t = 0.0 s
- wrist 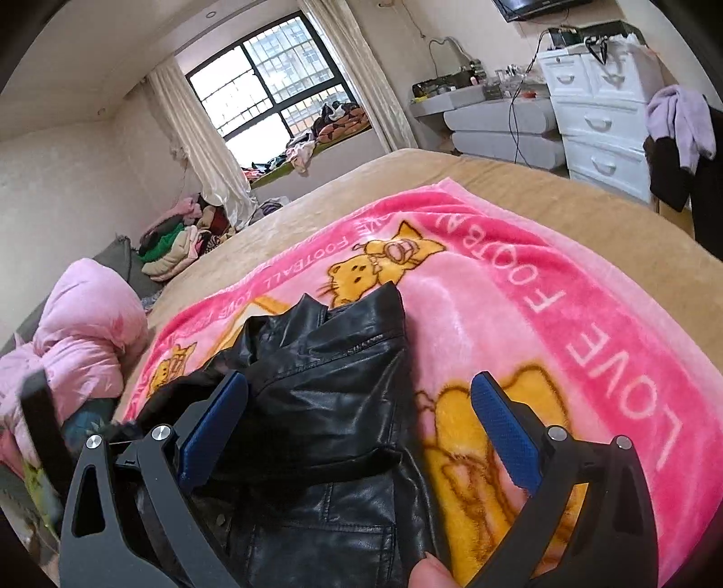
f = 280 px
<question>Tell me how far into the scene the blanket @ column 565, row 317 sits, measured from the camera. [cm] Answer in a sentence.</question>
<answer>The blanket @ column 565, row 317 sits about 22.5 centimeters away.</answer>
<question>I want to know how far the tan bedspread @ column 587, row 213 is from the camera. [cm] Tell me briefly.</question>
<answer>31.5 centimeters.</answer>
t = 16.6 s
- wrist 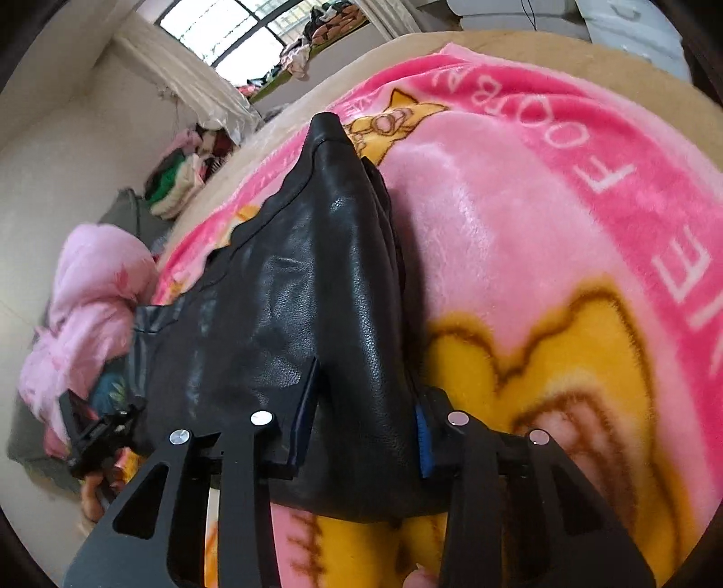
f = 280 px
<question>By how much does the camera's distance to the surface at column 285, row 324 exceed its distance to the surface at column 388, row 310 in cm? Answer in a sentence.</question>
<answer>That's about 3.8 centimeters.</answer>
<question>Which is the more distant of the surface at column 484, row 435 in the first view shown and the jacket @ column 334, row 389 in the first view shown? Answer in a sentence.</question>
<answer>I'd go with the jacket @ column 334, row 389 in the first view shown.</answer>
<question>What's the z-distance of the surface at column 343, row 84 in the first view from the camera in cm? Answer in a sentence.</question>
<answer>The depth is 268.7 centimeters.</answer>
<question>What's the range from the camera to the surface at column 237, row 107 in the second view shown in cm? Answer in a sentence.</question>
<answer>The camera is 196.2 centimeters from the surface at column 237, row 107 in the second view shown.</answer>
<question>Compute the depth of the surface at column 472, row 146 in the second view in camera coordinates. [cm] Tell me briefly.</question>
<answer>Somewhere near 18.2 centimeters.</answer>
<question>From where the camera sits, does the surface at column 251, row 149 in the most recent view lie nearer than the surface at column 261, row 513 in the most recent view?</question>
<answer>No</answer>
